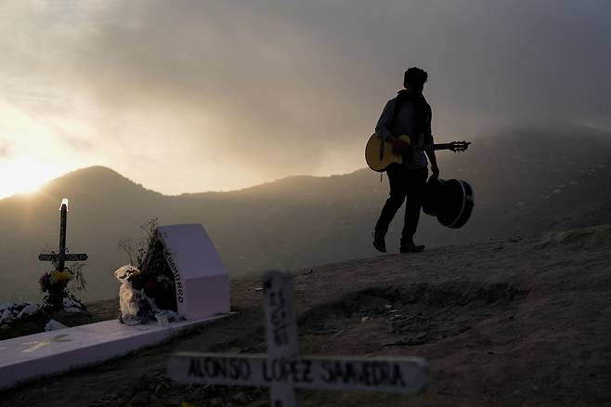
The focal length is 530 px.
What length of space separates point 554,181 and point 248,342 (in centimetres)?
6605

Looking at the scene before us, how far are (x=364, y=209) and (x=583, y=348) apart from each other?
7421 centimetres

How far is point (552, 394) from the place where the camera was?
3105mm

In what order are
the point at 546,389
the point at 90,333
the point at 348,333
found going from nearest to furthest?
1. the point at 546,389
2. the point at 348,333
3. the point at 90,333

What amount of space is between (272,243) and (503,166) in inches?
1394

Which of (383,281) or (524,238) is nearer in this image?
(383,281)

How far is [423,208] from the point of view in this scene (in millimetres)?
8977

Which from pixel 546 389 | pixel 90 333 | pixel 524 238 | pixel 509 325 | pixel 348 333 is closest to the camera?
pixel 546 389

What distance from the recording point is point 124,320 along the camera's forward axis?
23.2ft

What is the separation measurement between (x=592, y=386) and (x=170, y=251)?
521 centimetres

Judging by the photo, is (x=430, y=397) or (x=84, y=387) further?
(x=84, y=387)

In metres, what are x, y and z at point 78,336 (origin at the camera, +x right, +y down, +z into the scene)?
(-2.76, 1.62, 6.38)

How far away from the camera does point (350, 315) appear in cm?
608

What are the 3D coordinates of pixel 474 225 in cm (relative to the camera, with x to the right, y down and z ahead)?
(1820, 236, 5675)

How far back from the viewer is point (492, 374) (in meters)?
3.42

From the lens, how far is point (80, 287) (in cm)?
898

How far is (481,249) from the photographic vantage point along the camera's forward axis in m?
8.00

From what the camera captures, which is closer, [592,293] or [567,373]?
[567,373]

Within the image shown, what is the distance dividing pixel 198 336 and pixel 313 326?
138 centimetres

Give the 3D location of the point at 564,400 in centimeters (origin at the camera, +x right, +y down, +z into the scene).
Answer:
(149, 113, 304)

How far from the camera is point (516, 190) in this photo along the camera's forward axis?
64.8 meters

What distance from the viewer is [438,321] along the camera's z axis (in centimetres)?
523

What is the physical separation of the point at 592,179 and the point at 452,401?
6412 cm
